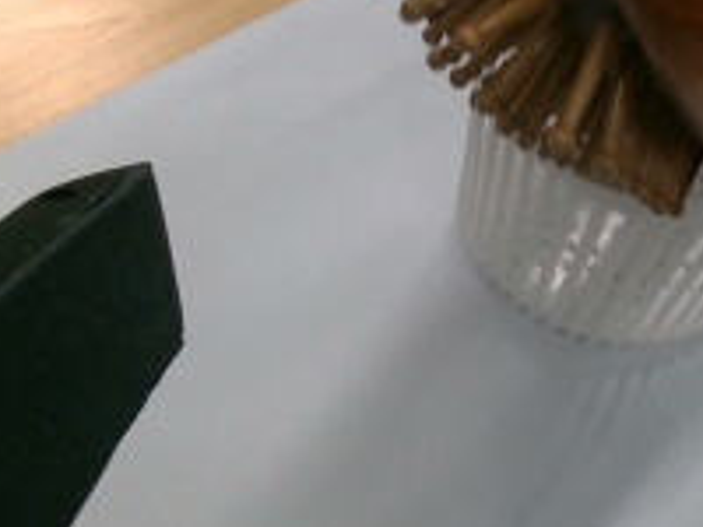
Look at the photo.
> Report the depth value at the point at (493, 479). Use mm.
214 millimetres
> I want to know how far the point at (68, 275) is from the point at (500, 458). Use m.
0.166 metres
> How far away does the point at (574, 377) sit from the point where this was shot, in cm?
22.9 centimetres
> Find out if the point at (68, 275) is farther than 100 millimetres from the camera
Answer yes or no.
no
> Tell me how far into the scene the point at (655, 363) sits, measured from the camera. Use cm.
23.0 centimetres
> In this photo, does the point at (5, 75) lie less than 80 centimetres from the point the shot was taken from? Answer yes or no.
yes
